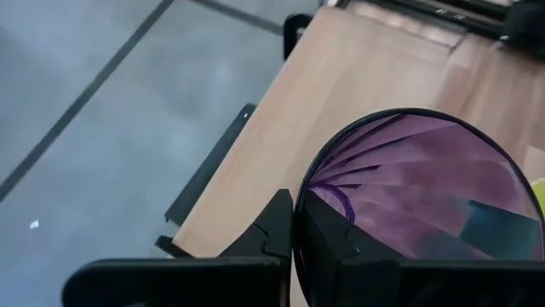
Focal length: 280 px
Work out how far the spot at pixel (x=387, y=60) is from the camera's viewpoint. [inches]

14.7 inches

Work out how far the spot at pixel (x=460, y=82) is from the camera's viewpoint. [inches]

20.6 inches

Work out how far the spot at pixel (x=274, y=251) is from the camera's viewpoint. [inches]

2.4 inches

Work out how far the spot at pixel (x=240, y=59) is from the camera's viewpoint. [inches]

64.7 inches

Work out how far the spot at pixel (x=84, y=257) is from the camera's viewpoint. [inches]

51.2 inches

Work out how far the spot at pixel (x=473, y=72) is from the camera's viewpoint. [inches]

20.8 inches

